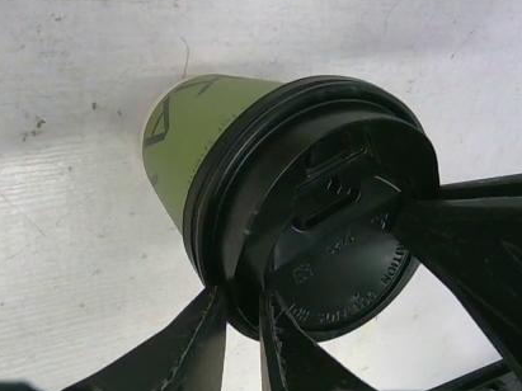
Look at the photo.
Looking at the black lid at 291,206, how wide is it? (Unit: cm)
It measures about 7.7 cm.
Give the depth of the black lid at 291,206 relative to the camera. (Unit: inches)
About 5.4 in from the camera.
